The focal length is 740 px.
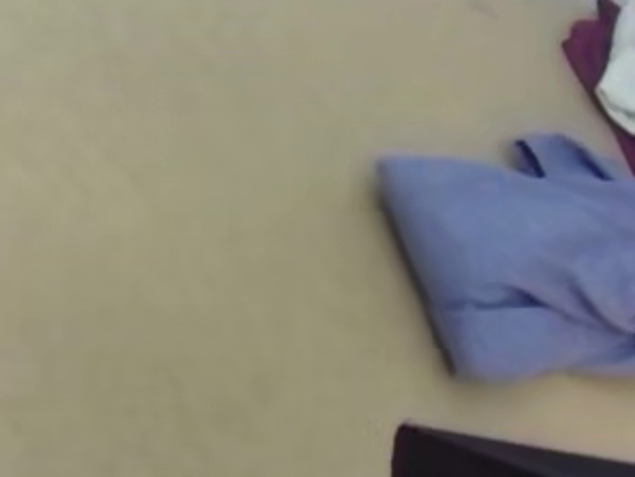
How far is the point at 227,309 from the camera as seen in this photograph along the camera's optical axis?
36.7 centimetres

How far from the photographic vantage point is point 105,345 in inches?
12.70

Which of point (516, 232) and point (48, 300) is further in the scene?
point (516, 232)

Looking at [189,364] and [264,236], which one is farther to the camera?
[264,236]

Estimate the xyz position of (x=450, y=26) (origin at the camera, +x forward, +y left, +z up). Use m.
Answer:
(0.608, -0.118, 0.179)

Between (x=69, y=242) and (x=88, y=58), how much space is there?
117 millimetres

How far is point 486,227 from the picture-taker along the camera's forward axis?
435 millimetres

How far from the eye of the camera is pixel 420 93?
538 mm

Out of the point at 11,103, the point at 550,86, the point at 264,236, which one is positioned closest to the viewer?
the point at 11,103

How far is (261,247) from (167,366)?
0.092m

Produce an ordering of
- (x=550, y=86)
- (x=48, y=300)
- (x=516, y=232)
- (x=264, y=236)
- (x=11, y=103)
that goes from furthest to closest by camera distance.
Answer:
(x=550, y=86) > (x=516, y=232) > (x=264, y=236) > (x=11, y=103) > (x=48, y=300)

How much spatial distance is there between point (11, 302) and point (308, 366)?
0.504 feet

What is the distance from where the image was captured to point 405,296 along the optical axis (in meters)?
0.436

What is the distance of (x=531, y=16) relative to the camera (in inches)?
28.04

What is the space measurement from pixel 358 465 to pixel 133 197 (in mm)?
179

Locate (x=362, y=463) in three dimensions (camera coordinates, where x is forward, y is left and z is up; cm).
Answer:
(36.8, -2.6, -11.5)

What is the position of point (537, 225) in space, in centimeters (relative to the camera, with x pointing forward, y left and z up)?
(45.5, -14.1, 0.8)

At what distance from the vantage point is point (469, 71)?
58.9cm

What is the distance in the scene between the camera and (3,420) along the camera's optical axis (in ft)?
0.923

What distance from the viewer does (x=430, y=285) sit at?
16.64 inches

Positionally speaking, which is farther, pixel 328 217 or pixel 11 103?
pixel 328 217

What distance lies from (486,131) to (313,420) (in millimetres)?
295

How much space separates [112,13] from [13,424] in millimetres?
252
